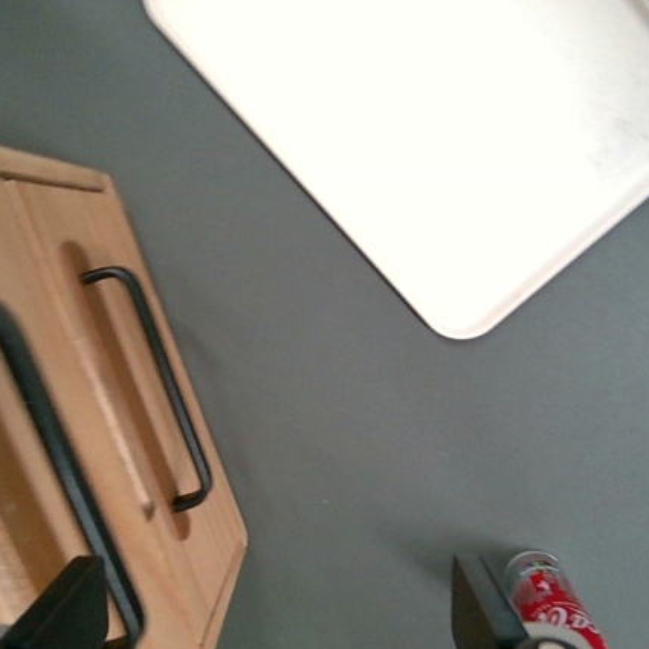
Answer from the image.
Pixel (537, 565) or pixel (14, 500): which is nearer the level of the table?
pixel (537, 565)
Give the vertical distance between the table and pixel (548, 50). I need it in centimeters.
0.0 centimetres
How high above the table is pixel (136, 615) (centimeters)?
28.2 centimetres
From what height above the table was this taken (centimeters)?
49.2 centimetres
